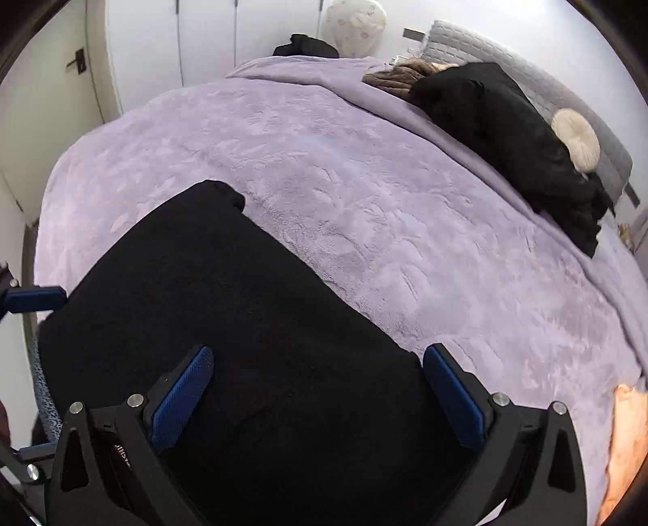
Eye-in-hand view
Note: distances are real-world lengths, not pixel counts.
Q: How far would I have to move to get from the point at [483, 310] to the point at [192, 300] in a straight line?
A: Looks like 0.219 meters.
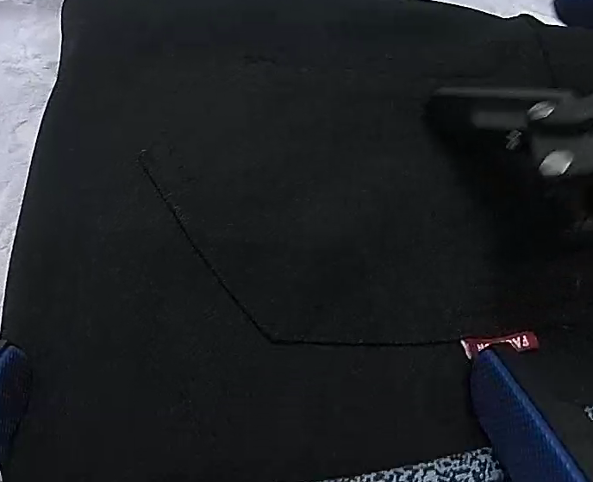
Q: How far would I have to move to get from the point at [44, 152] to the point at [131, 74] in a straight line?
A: Looks like 0.036 meters.
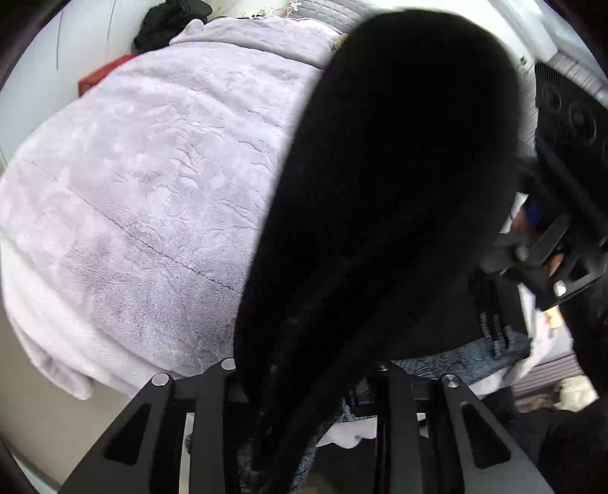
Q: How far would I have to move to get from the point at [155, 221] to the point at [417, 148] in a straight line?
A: Looks like 0.128 meters.
